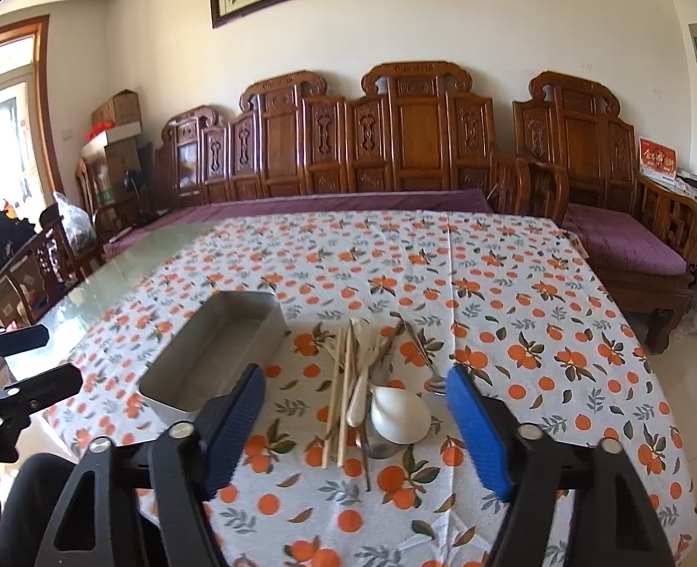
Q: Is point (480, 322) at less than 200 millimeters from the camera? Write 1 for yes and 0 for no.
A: 0
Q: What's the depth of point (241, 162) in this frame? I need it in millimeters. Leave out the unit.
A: 1571
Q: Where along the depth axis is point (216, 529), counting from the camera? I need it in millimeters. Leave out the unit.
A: 186
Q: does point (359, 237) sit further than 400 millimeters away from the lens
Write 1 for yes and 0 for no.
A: 1
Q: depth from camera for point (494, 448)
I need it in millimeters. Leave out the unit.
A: 69
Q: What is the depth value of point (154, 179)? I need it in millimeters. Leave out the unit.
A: 1787
